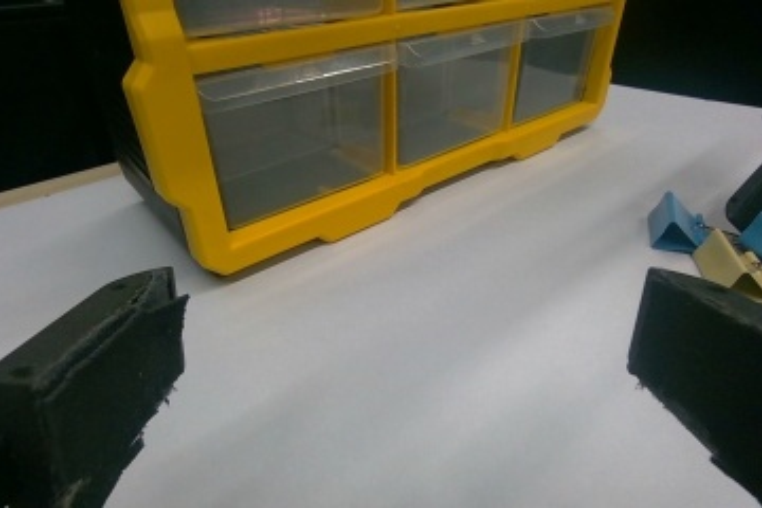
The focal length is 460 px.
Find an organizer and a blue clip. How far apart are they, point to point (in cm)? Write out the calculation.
Organizer: pixel (316, 106), depth: about 24.9 cm
Blue clip: pixel (676, 227), depth: about 26.2 cm
Offset across the image: about 21.5 cm
Depth offset = 26.2 - 24.9 = 1.3 cm
Total distance = sqrt(offset across the image^2 + depth offset^2) = sqrt(21.5^2 + 1.3^2) = 21.5 cm
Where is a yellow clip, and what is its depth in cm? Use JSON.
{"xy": [729, 269], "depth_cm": 22.7}
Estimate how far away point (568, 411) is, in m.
0.181
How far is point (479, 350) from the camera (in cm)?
21.0
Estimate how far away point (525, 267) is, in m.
0.259
